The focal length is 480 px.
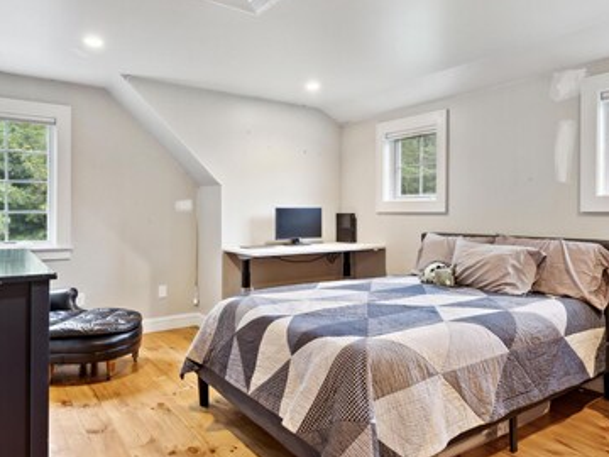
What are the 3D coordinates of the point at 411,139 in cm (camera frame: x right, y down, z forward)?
(110, -90, 473)

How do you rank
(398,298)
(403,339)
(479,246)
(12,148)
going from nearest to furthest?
1. (403,339)
2. (398,298)
3. (479,246)
4. (12,148)

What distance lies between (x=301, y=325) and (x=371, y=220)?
3028 mm

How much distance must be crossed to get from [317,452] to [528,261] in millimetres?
2020

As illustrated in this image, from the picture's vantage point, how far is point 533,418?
273 cm

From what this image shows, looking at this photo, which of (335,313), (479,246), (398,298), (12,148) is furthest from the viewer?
(12,148)

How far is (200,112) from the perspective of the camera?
4.56 m

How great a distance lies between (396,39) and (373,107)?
5.70 ft

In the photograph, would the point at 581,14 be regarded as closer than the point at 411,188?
Yes

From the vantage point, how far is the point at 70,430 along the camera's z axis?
9.36 feet

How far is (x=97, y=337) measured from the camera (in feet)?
11.4

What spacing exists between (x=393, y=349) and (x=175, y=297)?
351 cm

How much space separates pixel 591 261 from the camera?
9.72ft

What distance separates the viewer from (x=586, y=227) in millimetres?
3179

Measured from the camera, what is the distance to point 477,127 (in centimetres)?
394

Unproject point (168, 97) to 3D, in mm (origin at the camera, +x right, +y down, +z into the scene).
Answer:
(-1193, -1182, 4386)

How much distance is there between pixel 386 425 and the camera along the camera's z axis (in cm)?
182

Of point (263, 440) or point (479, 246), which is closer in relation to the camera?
point (263, 440)

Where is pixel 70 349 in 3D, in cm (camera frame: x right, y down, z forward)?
(-155, 81, 344)

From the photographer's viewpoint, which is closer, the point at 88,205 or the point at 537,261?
the point at 537,261

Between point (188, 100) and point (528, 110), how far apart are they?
2.96 m

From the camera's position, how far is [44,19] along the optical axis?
3.01 metres

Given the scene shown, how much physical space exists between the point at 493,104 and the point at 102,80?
3.39 m
